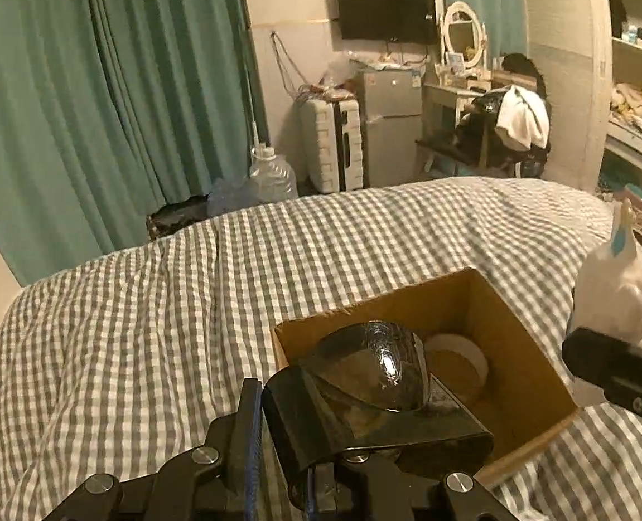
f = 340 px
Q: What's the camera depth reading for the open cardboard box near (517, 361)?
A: About 0.27m
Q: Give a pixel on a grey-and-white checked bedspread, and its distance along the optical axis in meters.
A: (155, 322), 0.40m
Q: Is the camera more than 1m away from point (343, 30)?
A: Yes
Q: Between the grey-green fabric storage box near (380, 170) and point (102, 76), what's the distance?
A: This image doesn't seem to have a grey-green fabric storage box in it.
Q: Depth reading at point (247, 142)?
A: About 2.20m
